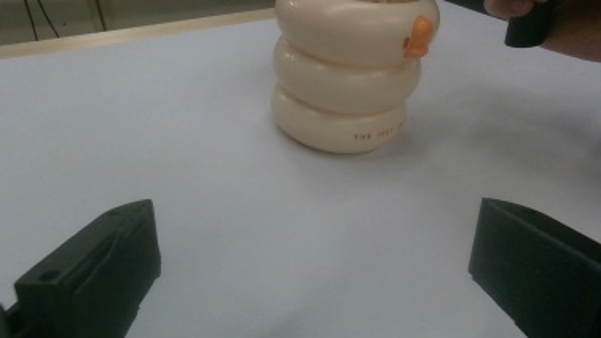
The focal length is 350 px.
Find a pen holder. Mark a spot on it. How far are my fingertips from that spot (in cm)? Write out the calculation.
Where the fingertips would meet: at (310, 214), depth: about 11.4 cm
Pen holder: at (351, 45), depth: about 19.3 cm
Forward = object depth - fingertip depth = 19.3 - 11.4 = 7.9 cm
Right of the fingertips: about 3.0 cm
Down from the fingertips: about -8.9 cm
Straight-line distance = sqrt(forward^2 + right^2 + down^2) = sqrt(7.9^2 + 3.0^2 + (-8.9)^2) = 12.3 cm
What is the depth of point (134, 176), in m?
0.220
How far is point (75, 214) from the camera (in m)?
0.195
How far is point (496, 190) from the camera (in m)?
0.234
